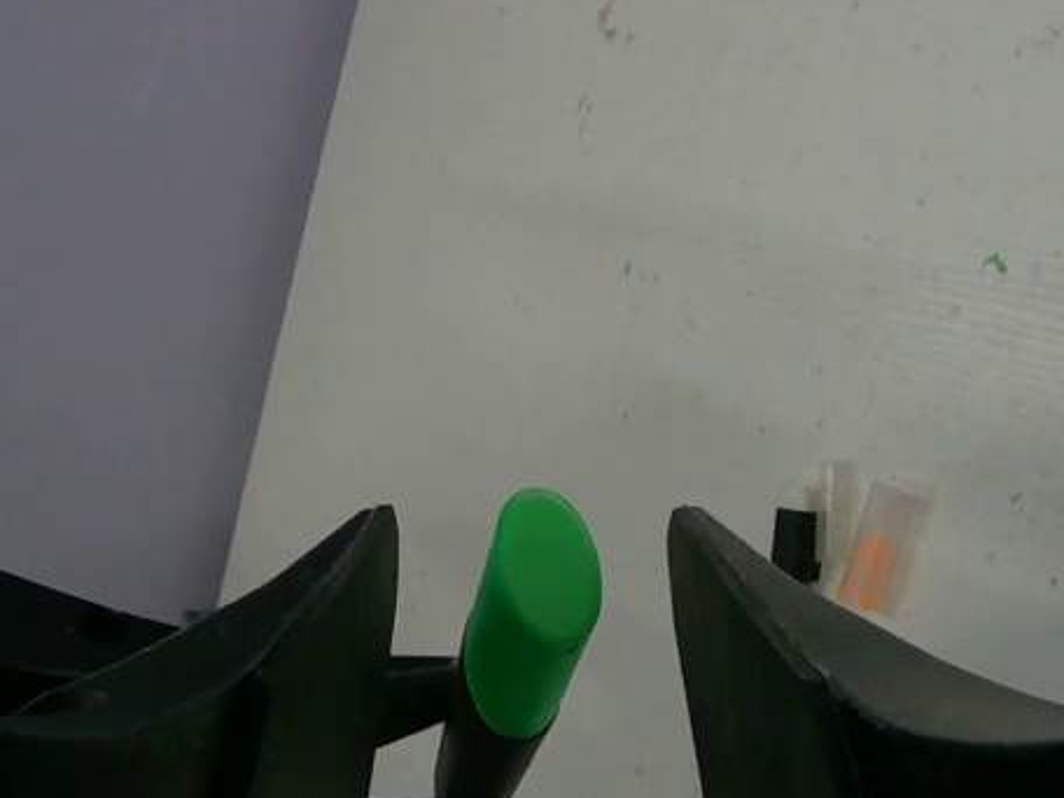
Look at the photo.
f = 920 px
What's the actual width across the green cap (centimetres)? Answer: roughly 1.7 cm
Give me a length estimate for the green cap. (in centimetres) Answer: 3.9 cm end to end.
